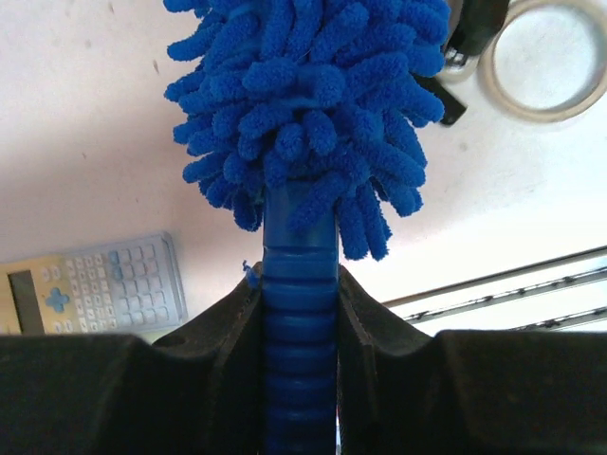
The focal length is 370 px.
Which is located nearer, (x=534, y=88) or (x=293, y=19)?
(x=293, y=19)

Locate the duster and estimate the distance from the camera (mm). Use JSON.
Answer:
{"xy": [303, 95], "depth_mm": 104}

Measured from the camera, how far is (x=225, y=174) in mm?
114

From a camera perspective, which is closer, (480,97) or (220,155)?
(220,155)

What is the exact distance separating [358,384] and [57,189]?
0.342 metres

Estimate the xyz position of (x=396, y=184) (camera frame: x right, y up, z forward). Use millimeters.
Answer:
(29, 13, 115)

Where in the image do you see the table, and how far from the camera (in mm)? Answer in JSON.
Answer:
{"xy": [95, 142], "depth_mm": 315}

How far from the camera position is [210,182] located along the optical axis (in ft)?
0.417

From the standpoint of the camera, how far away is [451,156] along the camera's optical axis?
287 millimetres

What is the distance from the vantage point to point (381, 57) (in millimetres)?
101

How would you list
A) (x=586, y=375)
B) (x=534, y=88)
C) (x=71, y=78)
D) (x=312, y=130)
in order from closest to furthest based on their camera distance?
(x=586, y=375) < (x=312, y=130) < (x=534, y=88) < (x=71, y=78)

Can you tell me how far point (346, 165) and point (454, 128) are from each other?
21.4 cm

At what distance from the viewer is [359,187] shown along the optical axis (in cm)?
11.7

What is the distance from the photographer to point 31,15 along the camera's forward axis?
0.315 m

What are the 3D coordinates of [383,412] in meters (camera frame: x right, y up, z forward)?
(0.013, -0.029, 0.058)

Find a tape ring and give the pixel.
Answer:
(545, 111)

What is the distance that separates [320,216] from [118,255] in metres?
0.248

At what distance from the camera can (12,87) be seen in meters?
0.320

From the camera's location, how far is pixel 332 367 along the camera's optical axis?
0.116m

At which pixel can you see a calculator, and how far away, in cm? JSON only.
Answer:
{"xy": [95, 285], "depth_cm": 30.4}

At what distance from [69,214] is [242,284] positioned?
274mm
